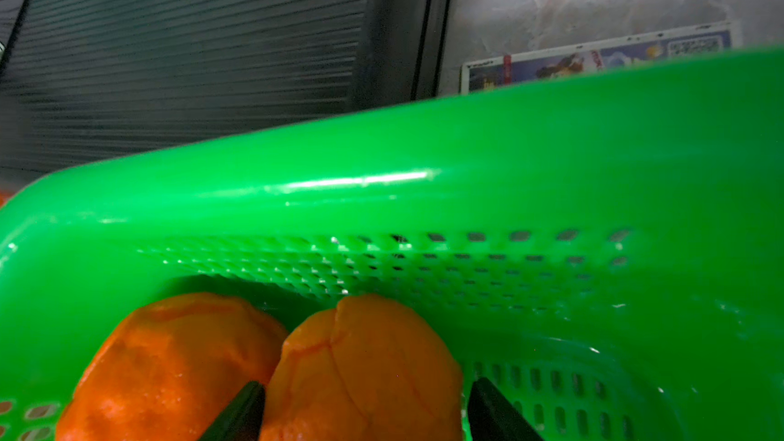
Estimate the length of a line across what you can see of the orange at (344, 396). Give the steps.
Actual size ≈ 5.3 cm
Opposite edges: (266, 396), (459, 396)
Size in the image = 459 - 266 = 193 px
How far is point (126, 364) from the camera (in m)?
0.09
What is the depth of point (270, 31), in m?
0.12
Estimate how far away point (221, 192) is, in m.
0.07
